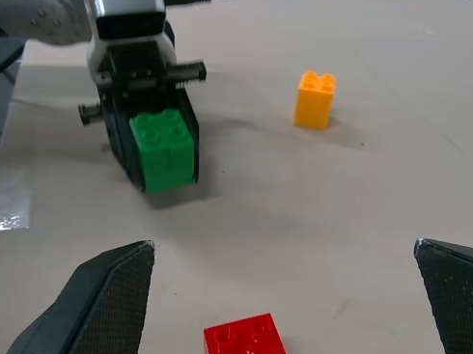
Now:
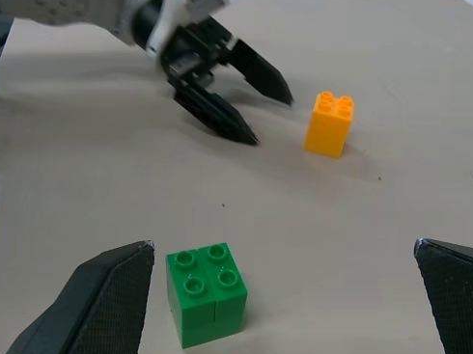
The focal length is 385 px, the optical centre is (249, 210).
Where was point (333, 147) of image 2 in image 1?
[319, 120]
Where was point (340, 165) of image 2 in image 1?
[326, 136]
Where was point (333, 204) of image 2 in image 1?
[321, 169]
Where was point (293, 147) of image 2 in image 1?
[284, 123]
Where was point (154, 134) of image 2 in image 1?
hidden
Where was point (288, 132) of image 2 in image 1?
[278, 112]
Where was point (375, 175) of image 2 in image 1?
[358, 143]
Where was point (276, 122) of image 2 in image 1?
[267, 104]
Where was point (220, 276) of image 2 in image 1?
moved
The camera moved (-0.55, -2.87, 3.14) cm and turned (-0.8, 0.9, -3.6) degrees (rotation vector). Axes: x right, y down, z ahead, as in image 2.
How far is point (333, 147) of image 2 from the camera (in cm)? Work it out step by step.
Same point in image 1: (319, 120)
Lens distortion: small
Corrected for the turn = (319, 120) rotated by (0.8, -0.9, 3.6) degrees = (319, 119)
Disparity in y = 119 - 147 = -28 px
Pixels from centre = 119 - 210 = -91 px
Depth = (focal length * move down - pixels from centre * move ahead) / disparity = (385 * (-2.87) - (-91) * 3.14) / (-28) = (-1104.95 - (-285.74)) / (-28) = -819.21 / (-28) = 29.3 cm
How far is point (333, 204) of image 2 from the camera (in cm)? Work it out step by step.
Same point in image 1: (321, 169)
Lens distortion: small
Corrected for the turn = (321, 169) rotated by (0.8, -0.9, 3.6) degrees = (317, 168)
Disparity in y = 168 - 204 = -36 px
Pixels from centre = 168 - 210 = -42 px
Depth = (focal length * move down - pixels from centre * move ahead) / disparity = (385 * (-2.87) - (-42) * 3.14) / (-36) = (-1104.95 - (-131.88)) / (-36) = -973.07 / (-36) = 27.0 cm
